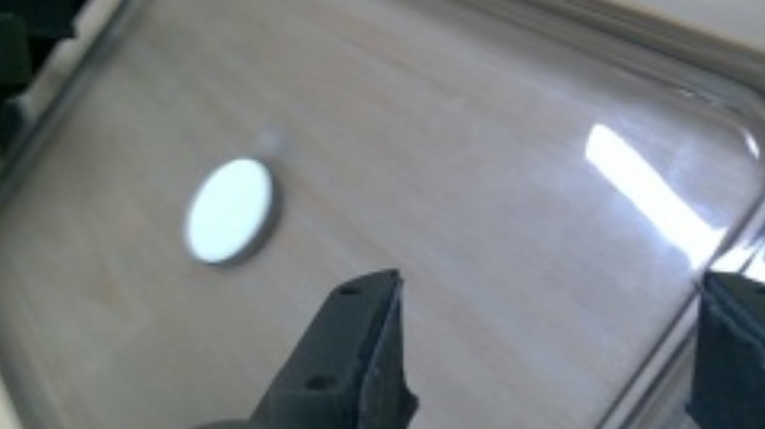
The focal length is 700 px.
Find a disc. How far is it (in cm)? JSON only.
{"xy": [232, 212], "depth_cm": 21.6}
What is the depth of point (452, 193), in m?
0.181
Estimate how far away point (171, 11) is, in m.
0.290
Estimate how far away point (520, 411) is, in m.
0.151
